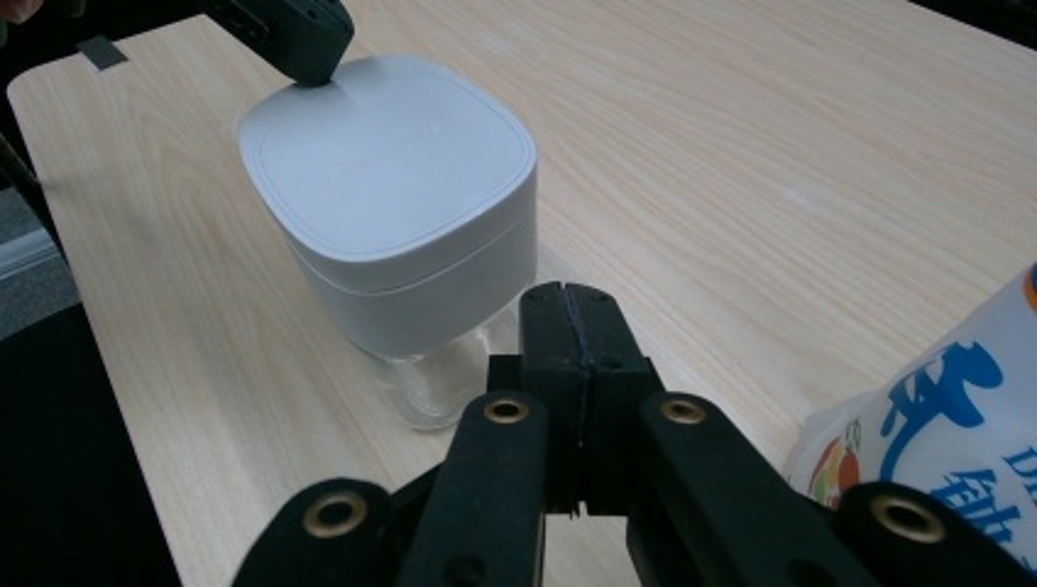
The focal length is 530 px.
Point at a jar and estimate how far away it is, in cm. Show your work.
Location: (399, 209)
Edge pixels: (312, 285), (533, 164)
Span in the image = √((533 − 312)² + (285 − 164)²) = 252 px
Physical span ≈ 6.9 cm
Distance = focal length × physical span / span in the image = 530 × 6.9 / 252 = 14.5 cm
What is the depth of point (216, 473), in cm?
21.4
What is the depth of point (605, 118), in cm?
34.0
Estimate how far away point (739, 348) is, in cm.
24.2
